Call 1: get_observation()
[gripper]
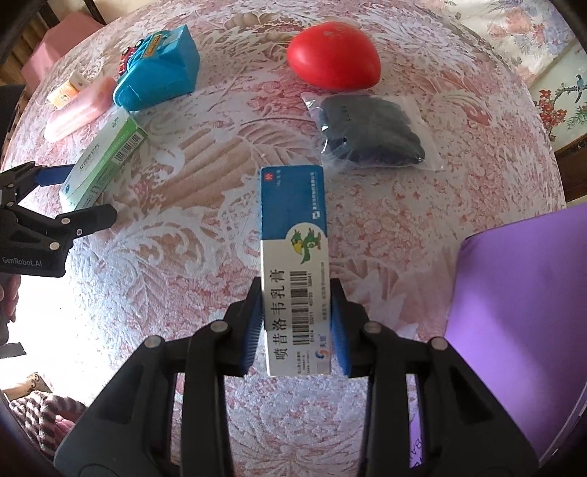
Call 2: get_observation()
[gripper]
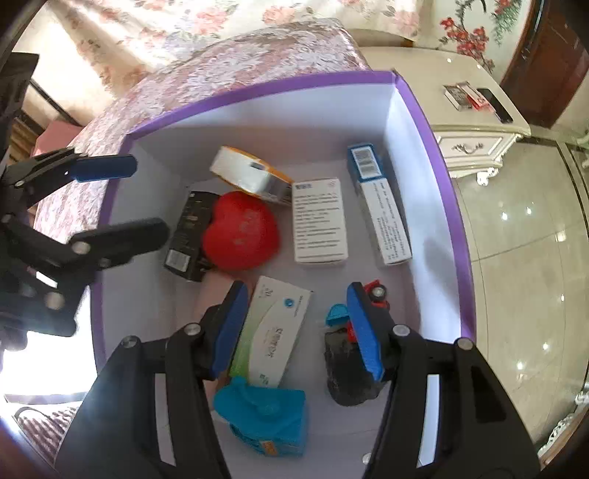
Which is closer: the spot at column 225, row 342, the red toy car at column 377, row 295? spot at column 225, row 342
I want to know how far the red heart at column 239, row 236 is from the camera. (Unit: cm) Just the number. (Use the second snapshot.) 19.6
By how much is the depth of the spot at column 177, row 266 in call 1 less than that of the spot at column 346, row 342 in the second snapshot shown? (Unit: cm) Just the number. 3.1
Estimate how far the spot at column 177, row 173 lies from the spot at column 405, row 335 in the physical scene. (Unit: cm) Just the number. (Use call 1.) 19.0
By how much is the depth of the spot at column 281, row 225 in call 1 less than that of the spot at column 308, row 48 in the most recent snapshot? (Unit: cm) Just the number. 21.4
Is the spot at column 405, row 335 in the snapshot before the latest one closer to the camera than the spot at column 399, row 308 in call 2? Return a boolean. True
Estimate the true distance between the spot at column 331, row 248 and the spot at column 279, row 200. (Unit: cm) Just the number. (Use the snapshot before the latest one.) 4.6
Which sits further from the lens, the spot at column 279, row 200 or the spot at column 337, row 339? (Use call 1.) spot at column 279, row 200
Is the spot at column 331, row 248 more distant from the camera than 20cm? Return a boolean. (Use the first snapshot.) False
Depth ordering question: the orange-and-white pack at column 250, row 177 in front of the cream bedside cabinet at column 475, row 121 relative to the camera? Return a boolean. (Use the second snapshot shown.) True
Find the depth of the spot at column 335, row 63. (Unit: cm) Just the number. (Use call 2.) 28.8
